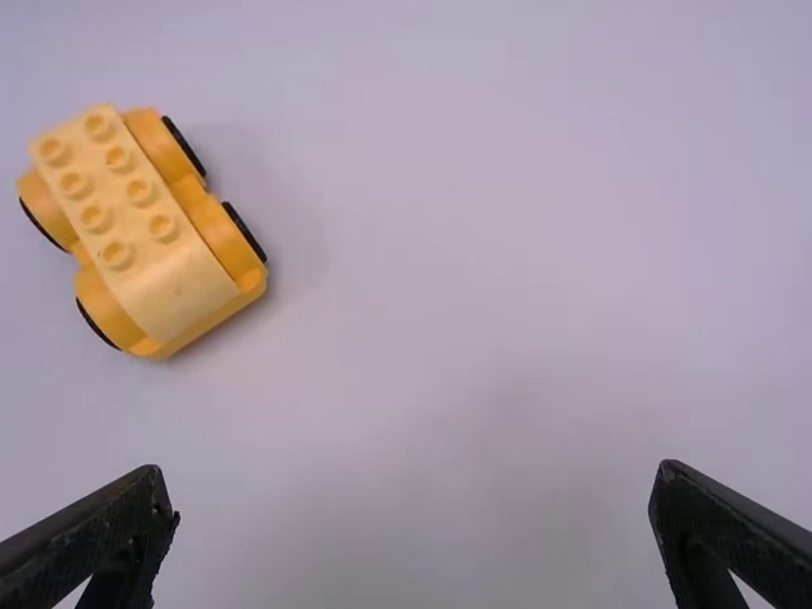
(1) To push the dark wheel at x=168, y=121 off the nearer of the photo's left and right edges, which side of it do I poke, left or right? Return JSON.
Solution: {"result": "right"}
(2) If the photo were flipped vertically, which side would the dark wheel be on, left or right? Return JSON.
Solution: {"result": "left"}
(3) Where should a text box go to avoid covering the yellow block vehicle, right or left? Return JSON.
Solution: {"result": "right"}
(4) I want to add a text label beside the yellow block vehicle on its side away from the gripper. Should it go to the right or left of the yellow block vehicle? Return JSON.
Solution: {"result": "left"}
